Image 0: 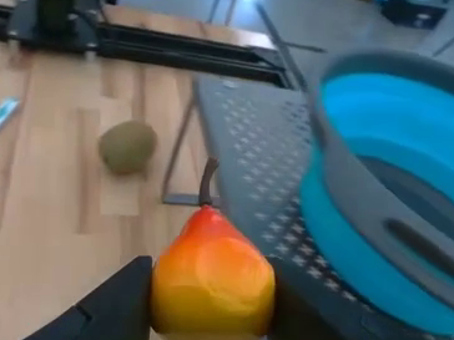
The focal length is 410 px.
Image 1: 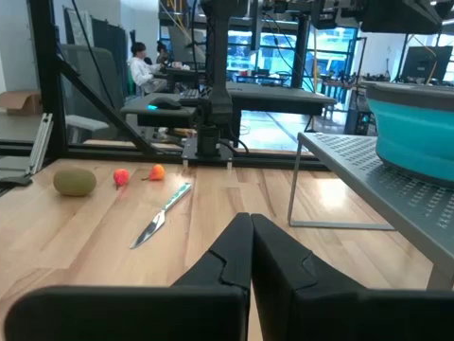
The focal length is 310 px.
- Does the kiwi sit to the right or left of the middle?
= left
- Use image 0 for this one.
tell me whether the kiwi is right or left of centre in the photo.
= left
